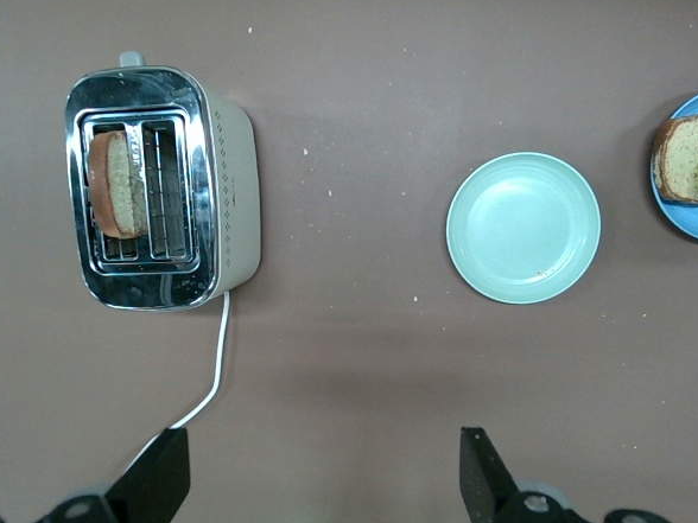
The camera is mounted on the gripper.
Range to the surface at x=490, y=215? Relative to the camera, the surface at x=490, y=215 sits at a depth of 608 mm.
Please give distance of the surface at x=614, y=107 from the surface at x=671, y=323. Taking depth into account, the surface at x=614, y=107 and the surface at x=671, y=323 are 301 mm apart.
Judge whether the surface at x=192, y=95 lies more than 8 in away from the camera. Yes.
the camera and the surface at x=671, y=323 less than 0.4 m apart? No.
